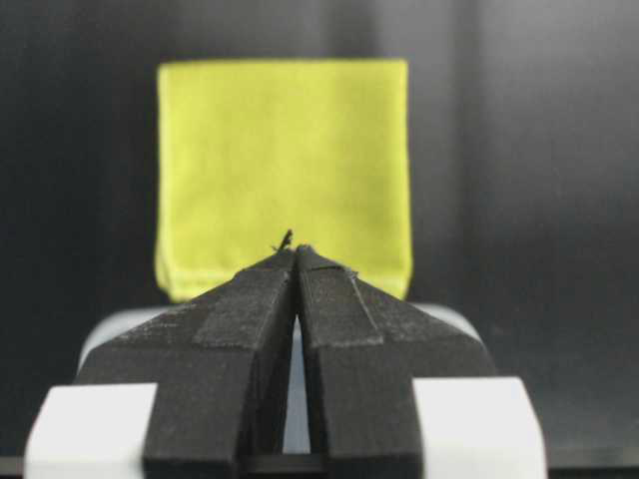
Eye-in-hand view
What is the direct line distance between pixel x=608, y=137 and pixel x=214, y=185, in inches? I get 9.4 in.
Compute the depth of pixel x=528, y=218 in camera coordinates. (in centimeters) Pixel x=528, y=218 sits about 37.2 cm away.
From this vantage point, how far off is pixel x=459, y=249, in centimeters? Approximately 37.0 cm.
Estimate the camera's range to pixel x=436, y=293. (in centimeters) It's 36.6 cm away.
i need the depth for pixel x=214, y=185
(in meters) About 0.377 m.
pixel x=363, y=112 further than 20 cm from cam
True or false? true
